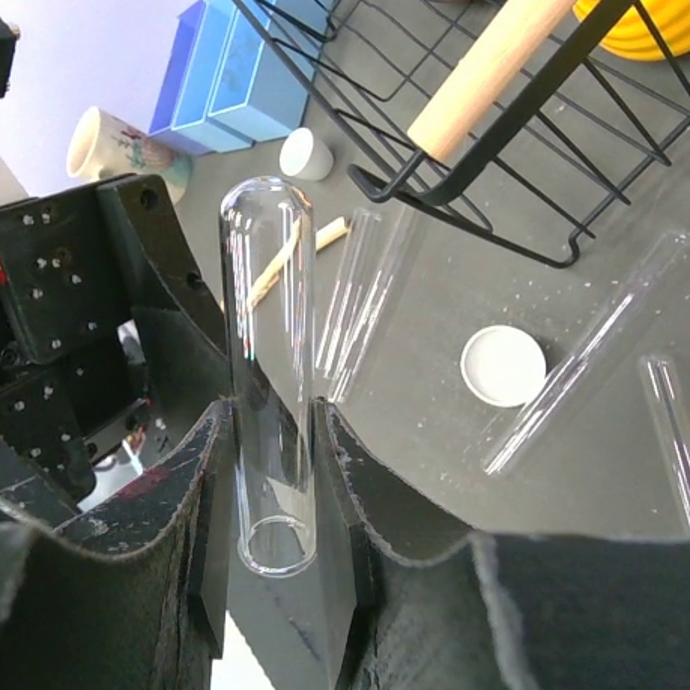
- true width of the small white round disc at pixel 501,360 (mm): 52
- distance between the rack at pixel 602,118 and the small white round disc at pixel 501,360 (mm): 167
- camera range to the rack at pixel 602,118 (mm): 371
